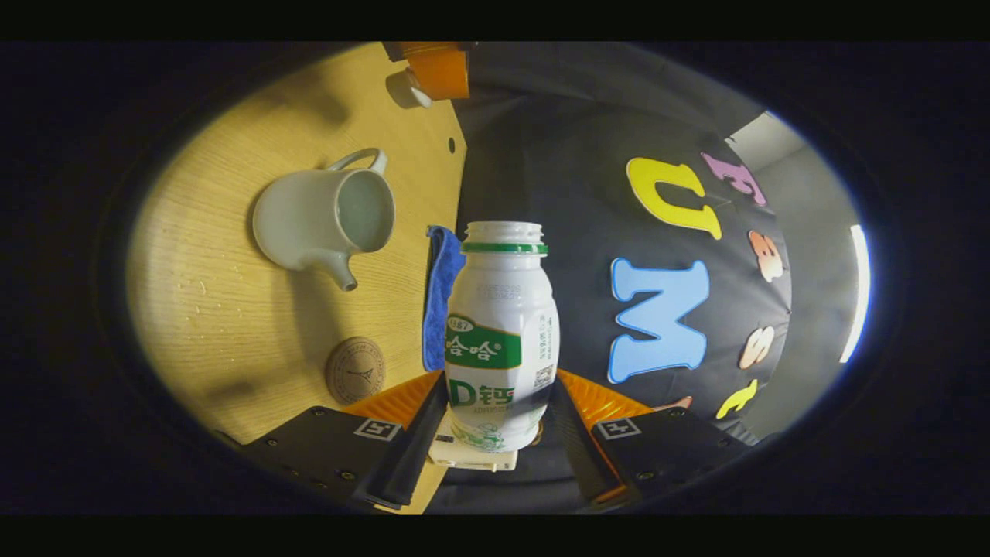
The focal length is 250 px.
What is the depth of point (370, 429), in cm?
7.2
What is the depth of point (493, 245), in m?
0.10
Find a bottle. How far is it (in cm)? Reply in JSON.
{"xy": [500, 340], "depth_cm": 10.2}
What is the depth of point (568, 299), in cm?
49.5
